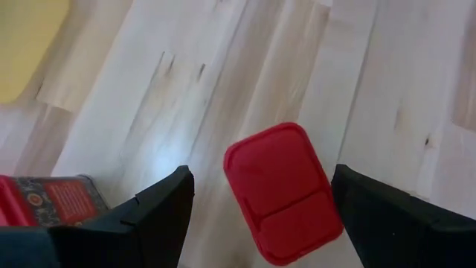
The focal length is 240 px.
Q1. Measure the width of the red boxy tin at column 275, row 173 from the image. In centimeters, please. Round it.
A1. Roughly 5cm.

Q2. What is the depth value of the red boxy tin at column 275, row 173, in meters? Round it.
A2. 0.12m, roughly.

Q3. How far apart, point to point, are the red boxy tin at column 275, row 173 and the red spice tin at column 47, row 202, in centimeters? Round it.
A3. ~13cm

